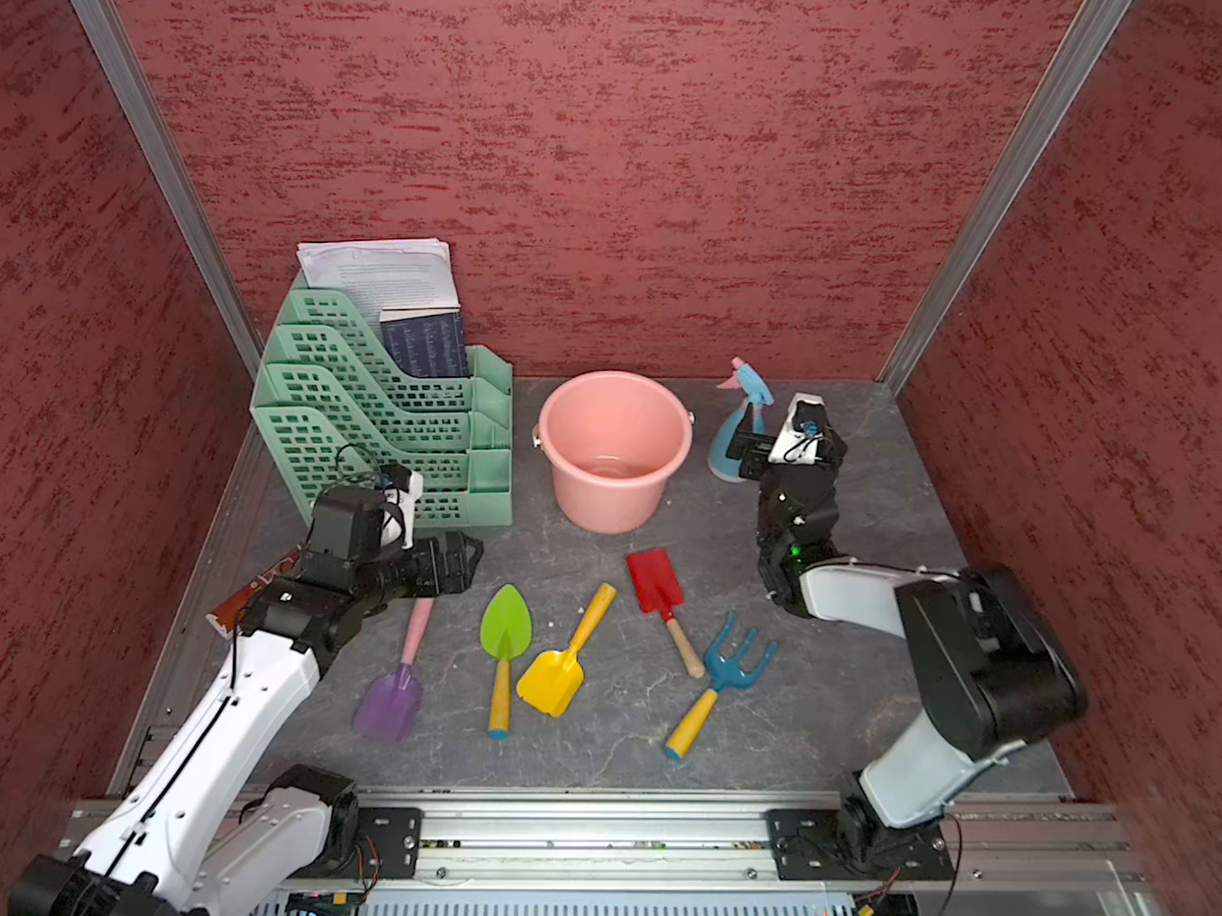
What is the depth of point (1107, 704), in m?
0.788
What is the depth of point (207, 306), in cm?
108.0
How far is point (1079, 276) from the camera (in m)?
0.833
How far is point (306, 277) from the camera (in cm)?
102.8
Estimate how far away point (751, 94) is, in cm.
85.6
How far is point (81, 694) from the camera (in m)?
0.784
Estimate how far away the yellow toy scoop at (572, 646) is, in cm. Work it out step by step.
True span ~ 19.6 cm
Edge pixels: (534, 708), (609, 583)
Span in pixels = sqrt((609 - 534)**2 + (708 - 583)**2) = 146 px
Focal length ~ 650 px
Depth = focal length * true span / span in pixels = 650 * 19.6 / 146 = 87.3 cm
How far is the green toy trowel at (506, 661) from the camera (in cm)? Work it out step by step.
True span ~ 21.2 cm
Edge pixels: (506, 583), (506, 739)
Span in pixels = 739 - 583 = 156 px
Depth = focal length * true span / span in pixels = 650 * 21.2 / 156 = 88.3 cm
